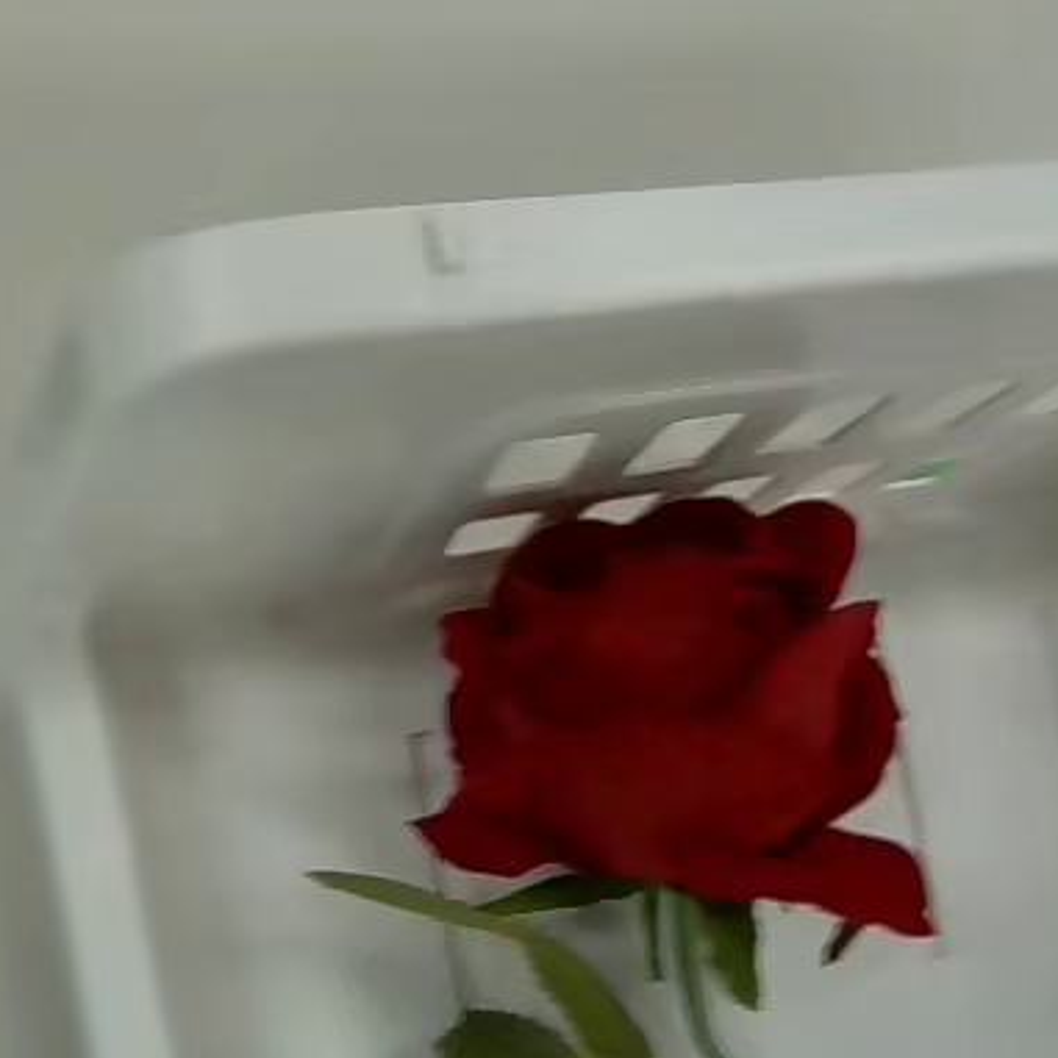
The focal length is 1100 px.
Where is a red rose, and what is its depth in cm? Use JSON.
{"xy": [717, 701], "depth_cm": 17.6}
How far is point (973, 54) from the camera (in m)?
0.271
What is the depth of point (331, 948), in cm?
22.1
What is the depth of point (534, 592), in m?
0.187
